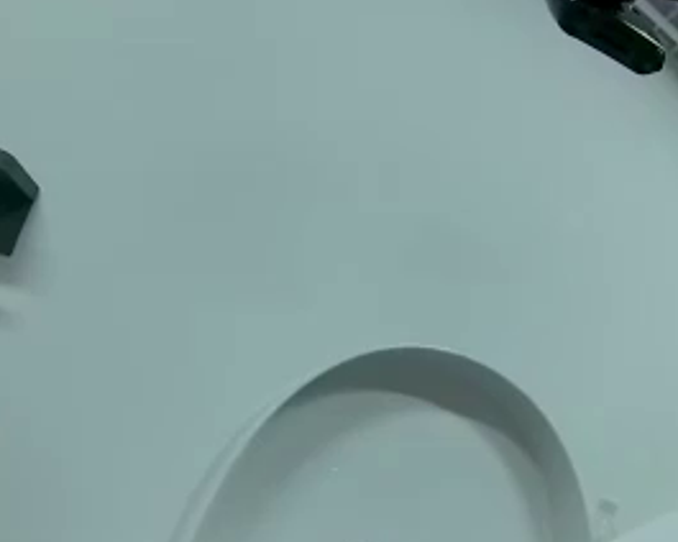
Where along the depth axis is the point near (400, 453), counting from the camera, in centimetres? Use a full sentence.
Looking through the camera, the point near (400, 453) is about 25.3 cm away.
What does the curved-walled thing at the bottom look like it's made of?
Smooth, pale plastic, it seems
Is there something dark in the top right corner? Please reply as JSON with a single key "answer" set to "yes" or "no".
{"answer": "yes"}
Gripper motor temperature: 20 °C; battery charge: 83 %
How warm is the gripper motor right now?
The gripper motor is at 20 °C.
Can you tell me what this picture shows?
A pale, smooth surface seen from close up, with a rounded, shallow walled shape at the bottom and dark objects poking in at the left edge and top right corner.
